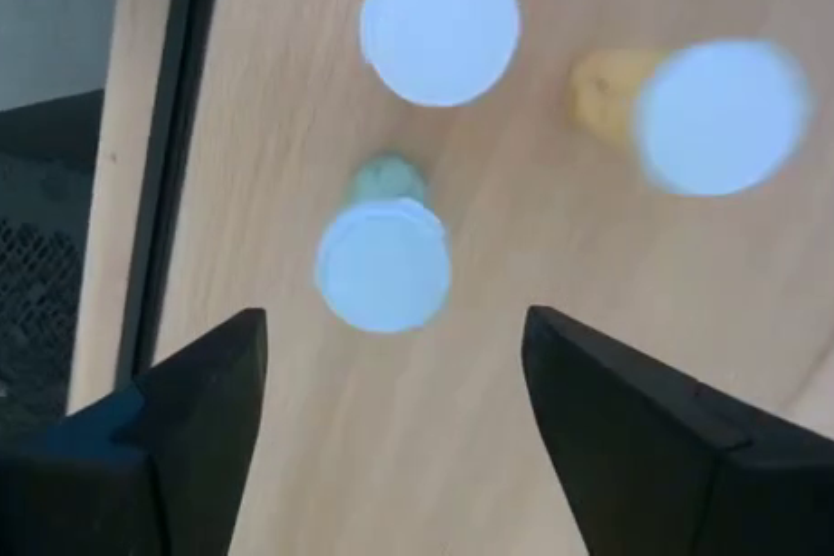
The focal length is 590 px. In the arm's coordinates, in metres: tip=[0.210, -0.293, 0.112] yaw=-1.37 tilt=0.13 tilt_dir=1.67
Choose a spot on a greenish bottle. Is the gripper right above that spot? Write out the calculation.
Greenish bottle: pixel (386, 259)
Where the gripper would land: (401, 314)
Gap right in the picture ≈ -0.003 m
Gap up in the picture ≈ 0.012 m
Picture right, in the arm's axes = (cos(yaw), sin(yaw)) = (cos(-1.37), sin(-1.37)) = (0.199, -0.980)
Picture up, in the arm's axes = (-sin(yaw), cos(yaw)) = (0.980, 0.199)
Move = gap right × picture right + gap up × picture up = -0.003 × (0.199, -0.980) + 0.012 × (0.980, 0.199) = (0.011, 0.005) m
Target = tip + move = (0.210, -0.293) + (0.011, 0.005) = (0.221, -0.288) m
Length of the move = √(0.011² + 0.005²) = 0.012 m
Lined up (within 0.02 m)? 0.012 < 0.02, so yes
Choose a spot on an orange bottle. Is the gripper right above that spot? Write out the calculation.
Orange bottle: pixel (690, 116)
Where the gripper would land: (401, 314)
Gap right in the picture ≈ 0.049 m
Gap up in the picture ≈ 0.039 m
Picture right, in the arm's axes = (cos(yaw), sin(yaw)) = (cos(-1.37), sin(-1.37)) = (0.199, -0.980)
Picture up, in the arm's axes = (-sin(yaw), cos(yaw)) = (0.980, 0.199)
Move = gap right × picture right + gap up × picture up = 0.049 × (0.199, -0.980) + 0.039 × (0.980, 0.199) = (0.048, -0.040) m
Target = tip + move = (0.210, -0.293) + (0.048, -0.040) = (0.258, -0.333) m
Length of the move = √(0.048² + (-0.040)²) = 0.062 m
Lined up (within 0.02 m)? 0.062 ≥ 0.02, so no
